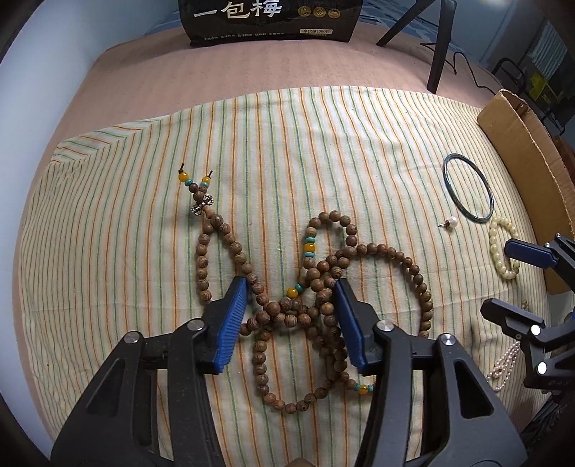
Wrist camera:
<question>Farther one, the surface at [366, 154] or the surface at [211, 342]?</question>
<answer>the surface at [366, 154]</answer>
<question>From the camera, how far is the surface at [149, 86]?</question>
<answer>170mm</answer>
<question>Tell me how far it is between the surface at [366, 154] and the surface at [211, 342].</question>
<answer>148mm</answer>
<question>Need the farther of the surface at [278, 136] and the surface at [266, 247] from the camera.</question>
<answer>the surface at [278, 136]</answer>
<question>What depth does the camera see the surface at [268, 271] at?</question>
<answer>118mm</answer>
